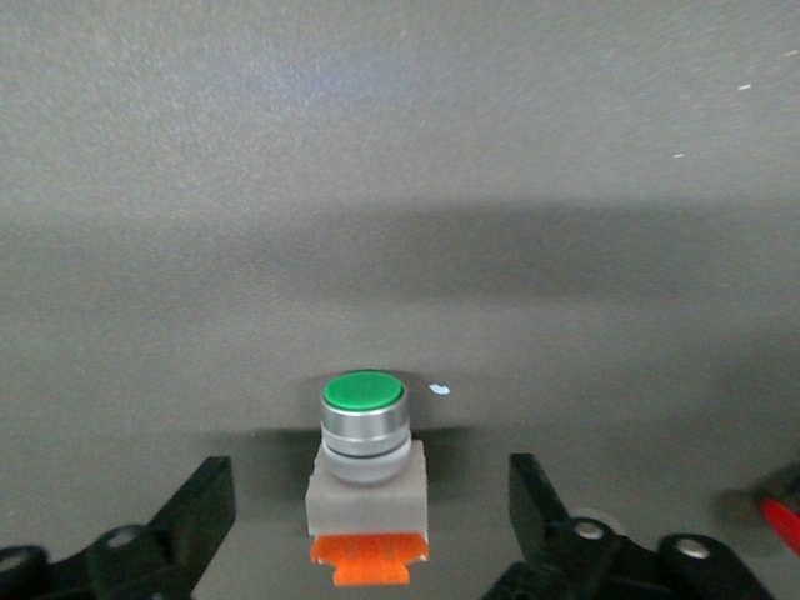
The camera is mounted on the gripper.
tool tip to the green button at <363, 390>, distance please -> around 3.7 centimeters
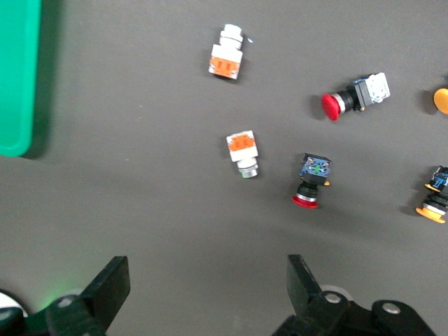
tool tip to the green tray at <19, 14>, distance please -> around 43.5 centimeters
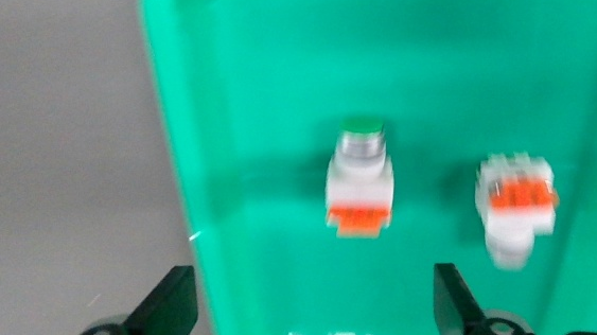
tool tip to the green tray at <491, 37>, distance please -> around 15.5 centimeters
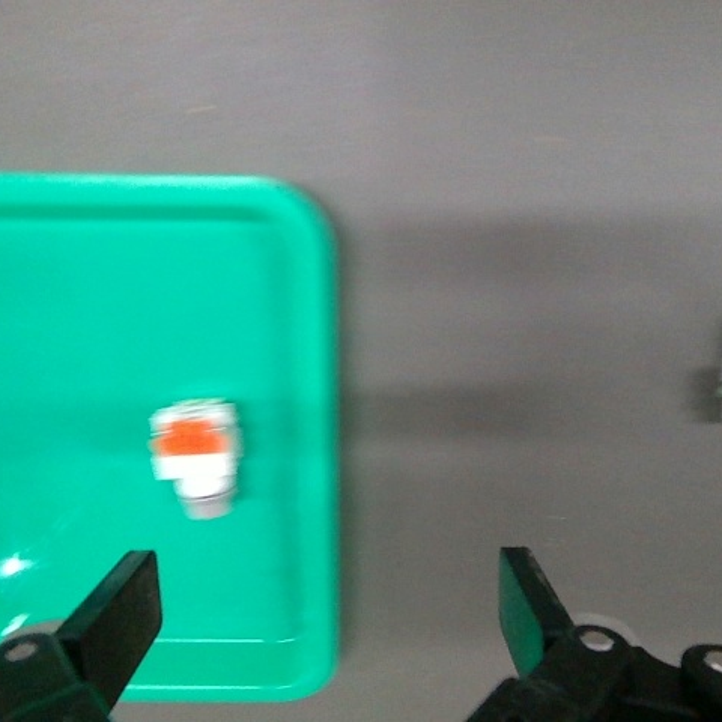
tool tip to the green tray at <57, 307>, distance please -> around 23.5 centimeters
